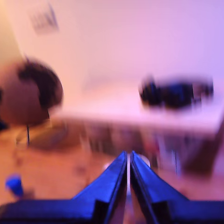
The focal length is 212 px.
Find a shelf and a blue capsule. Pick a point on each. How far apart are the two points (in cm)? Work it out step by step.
Shelf: at (155, 112), depth ≈ 48.6 cm
Blue capsule: at (14, 185), depth ≈ 49.6 cm
Offset across the image ≈ 36.7 cm
Depth offset = 49.6 − 48.6 = 1.0 cm
Distance = √(offset across the image² + depth offset²) = √(36.7² + 1.0²) = 36.7 cm
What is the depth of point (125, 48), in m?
0.81
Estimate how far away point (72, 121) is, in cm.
57.8
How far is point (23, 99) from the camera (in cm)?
68.0
